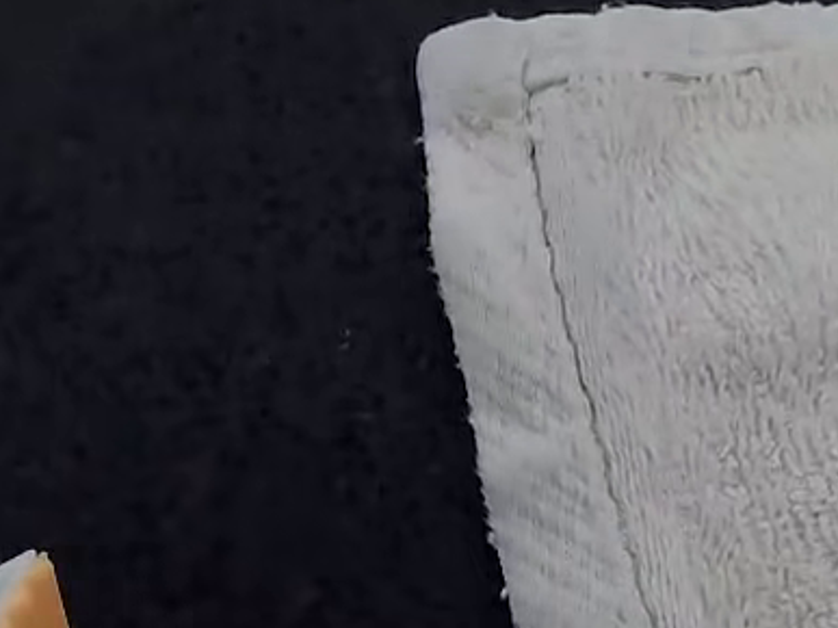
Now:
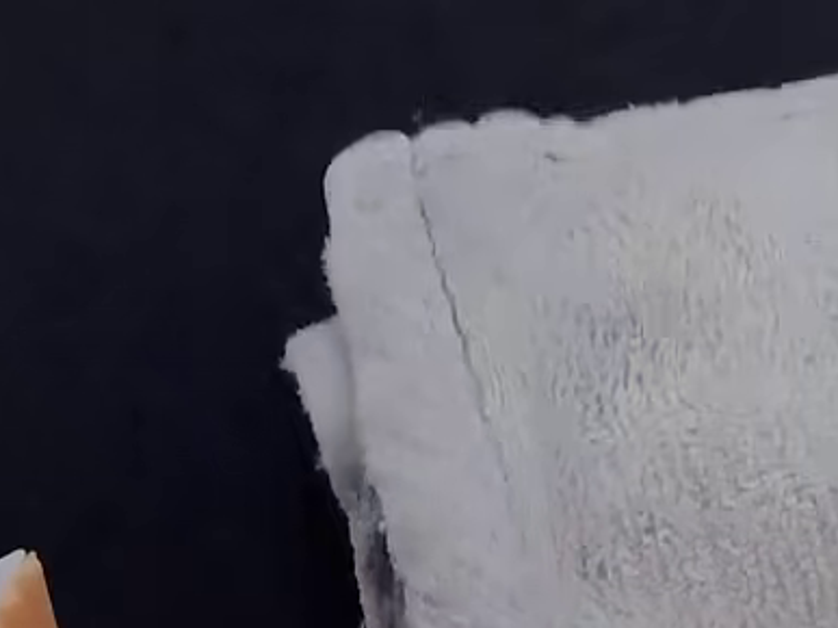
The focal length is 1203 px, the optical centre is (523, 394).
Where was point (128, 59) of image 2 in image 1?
out of view
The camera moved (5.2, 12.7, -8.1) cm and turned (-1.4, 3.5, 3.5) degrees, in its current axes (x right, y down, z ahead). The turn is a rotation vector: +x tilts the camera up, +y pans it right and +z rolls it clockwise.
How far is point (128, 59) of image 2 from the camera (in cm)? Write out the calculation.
Match in image 1: out of view, so can't triangulate
Estimated depth ≈ 18.1 cm
